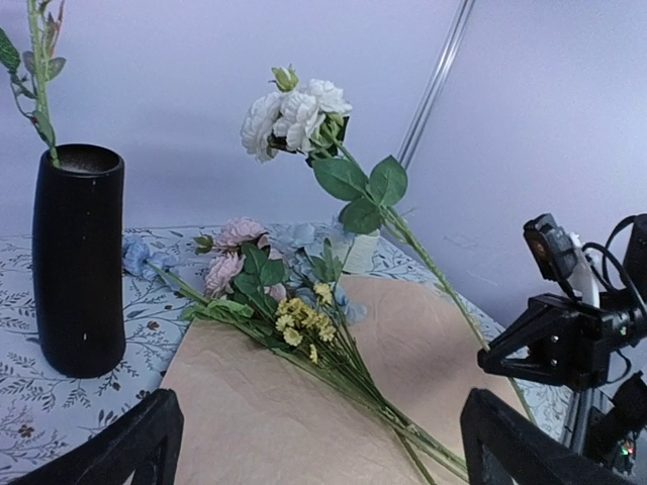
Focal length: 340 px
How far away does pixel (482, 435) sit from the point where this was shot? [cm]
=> Pixel (482, 435) has a depth from the camera of 7.8 cm.
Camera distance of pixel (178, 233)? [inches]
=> The z-distance from the camera to pixel (178, 233) is 22.7 in.
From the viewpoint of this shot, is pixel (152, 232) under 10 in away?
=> no
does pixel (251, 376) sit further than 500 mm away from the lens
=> no
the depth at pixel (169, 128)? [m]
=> The distance from the camera to pixel (169, 128) is 0.490 m.
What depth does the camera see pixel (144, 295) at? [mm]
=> From the viewpoint of this photo, pixel (144, 295) is 412 mm away.
